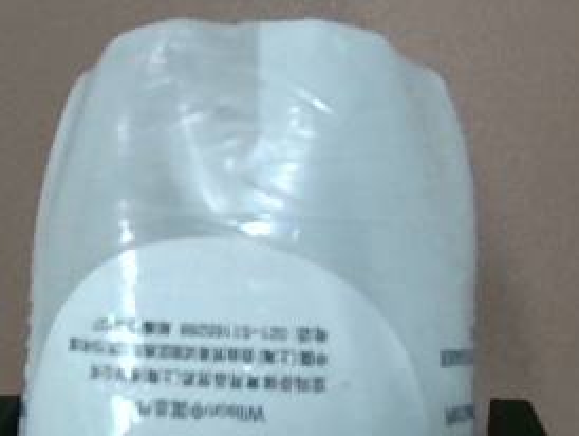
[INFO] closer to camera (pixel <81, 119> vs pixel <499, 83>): Pixel <81, 119>
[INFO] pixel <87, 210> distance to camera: 0.120 m
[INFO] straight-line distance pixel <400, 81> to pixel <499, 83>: 0.069 m
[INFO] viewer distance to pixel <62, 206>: 0.125 m
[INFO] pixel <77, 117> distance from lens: 0.130 m
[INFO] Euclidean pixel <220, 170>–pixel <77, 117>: 0.030 m
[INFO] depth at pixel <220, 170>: 0.115 m
